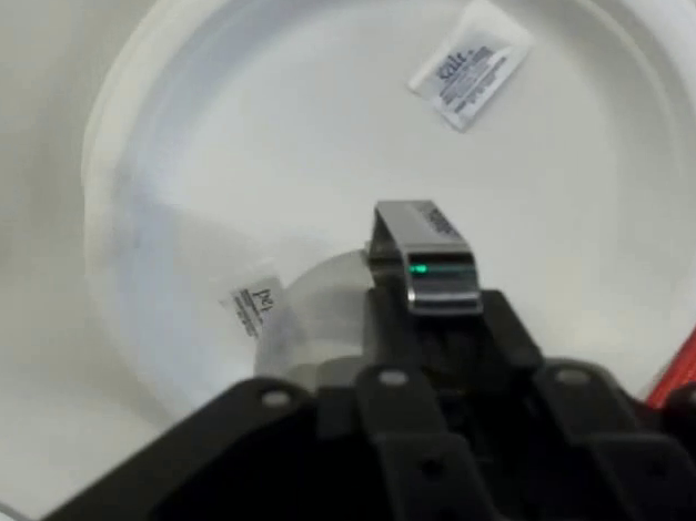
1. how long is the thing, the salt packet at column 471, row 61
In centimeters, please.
3.8 cm
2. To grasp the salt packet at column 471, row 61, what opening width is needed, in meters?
0.026 m
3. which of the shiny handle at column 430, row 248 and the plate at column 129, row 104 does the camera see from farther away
the plate
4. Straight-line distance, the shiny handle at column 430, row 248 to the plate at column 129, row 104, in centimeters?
13.3 cm
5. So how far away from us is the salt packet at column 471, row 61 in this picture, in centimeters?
26.9 cm
